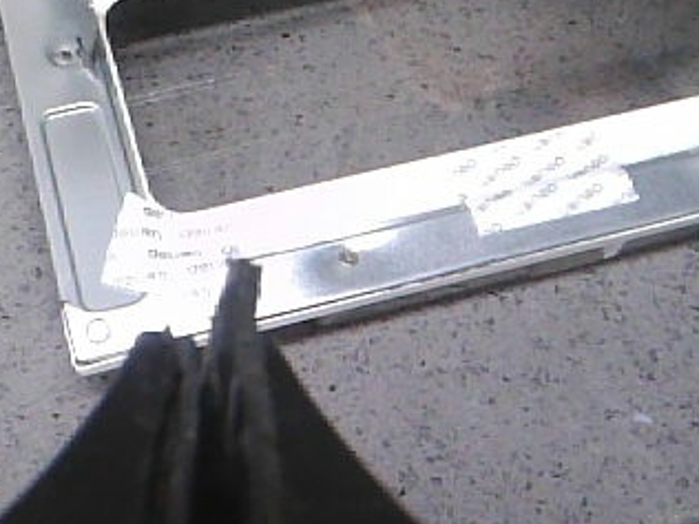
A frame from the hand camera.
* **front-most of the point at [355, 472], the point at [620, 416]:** the point at [355, 472]
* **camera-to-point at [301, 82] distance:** 39 cm
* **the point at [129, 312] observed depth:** 30 cm
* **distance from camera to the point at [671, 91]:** 40 cm
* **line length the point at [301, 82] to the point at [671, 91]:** 13 cm
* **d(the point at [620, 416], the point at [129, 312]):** 15 cm
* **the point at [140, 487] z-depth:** 9 cm
